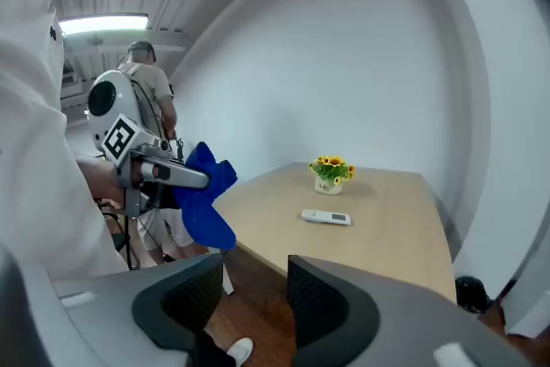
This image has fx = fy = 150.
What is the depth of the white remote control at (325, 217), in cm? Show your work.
Real size ≈ 15.9 cm
Opposite edges: (300, 214), (350, 220)
Apparent size = √((350 - 300)² + (220 - 214)²) = 50 px
Distance = focal length × real size / apparent size = 150 × 15.9 / 50 = 47.7 cm
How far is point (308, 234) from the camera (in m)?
0.418
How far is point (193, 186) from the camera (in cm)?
21.6
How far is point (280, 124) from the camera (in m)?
1.345
